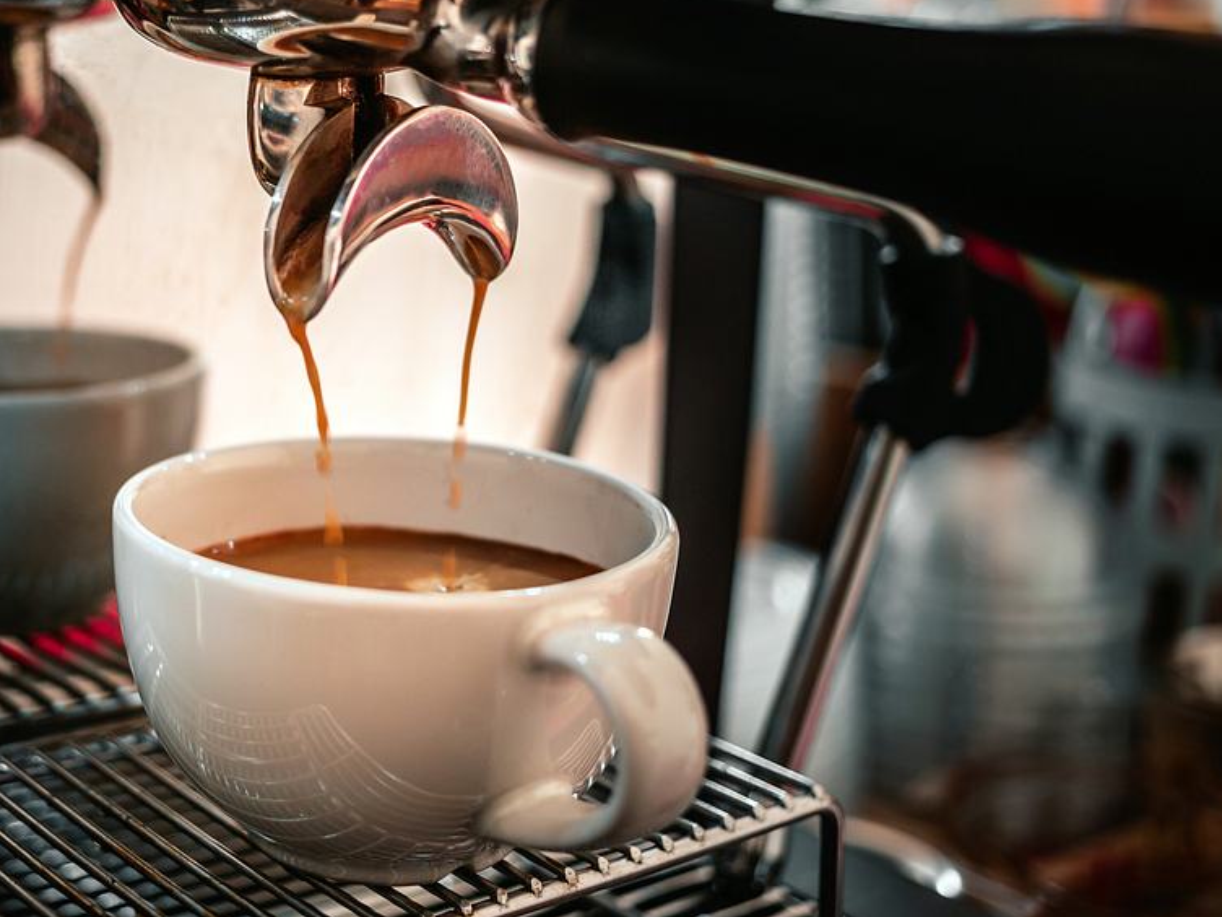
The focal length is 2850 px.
What's the distance between the white ceramic cup at <408, 667> and the metal nozzle at <374, 186>? Reply in plain English. The distance separating the white ceramic cup at <408, 667> and the metal nozzle at <374, 186> is roughly 85mm.
please estimate depth for the metal nozzle at <374, 186>
Reply in plain English. The range from the camera to the metal nozzle at <374, 186> is 482mm.
Estimate the distance between the camera and the white ceramic cup at <408, 667>. Reply in plain English. Along the camera's viewing axis, the white ceramic cup at <408, 667> is 498mm out.
Checking: how far is point <72, 452> from my camera right now? Reply in plain English. The camera depth at point <72, 452> is 586mm.
distance from camera to point <501, 678>? Reply in plain English. The depth of point <501, 678> is 500mm.
